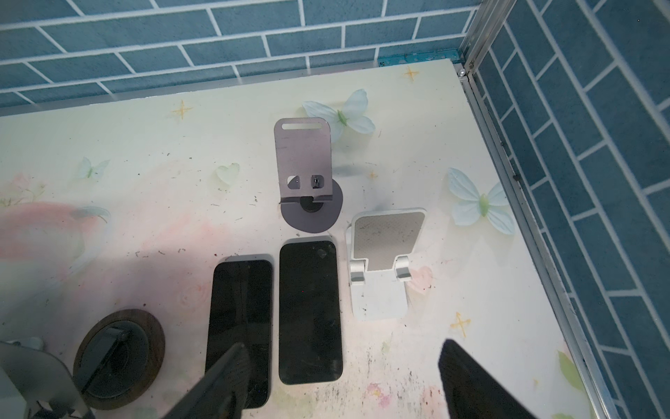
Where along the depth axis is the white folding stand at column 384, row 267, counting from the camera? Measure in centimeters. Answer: approx. 26.7 cm
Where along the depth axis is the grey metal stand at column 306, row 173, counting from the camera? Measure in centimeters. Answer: approx. 26.3 cm
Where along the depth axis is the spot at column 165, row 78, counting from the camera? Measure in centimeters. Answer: approx. 39.8 cm
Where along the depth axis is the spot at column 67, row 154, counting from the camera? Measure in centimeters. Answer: approx. 35.4 cm
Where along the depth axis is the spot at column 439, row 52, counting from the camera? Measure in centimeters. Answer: approx. 43.9 cm
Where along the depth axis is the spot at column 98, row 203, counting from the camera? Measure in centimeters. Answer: approx. 32.9 cm
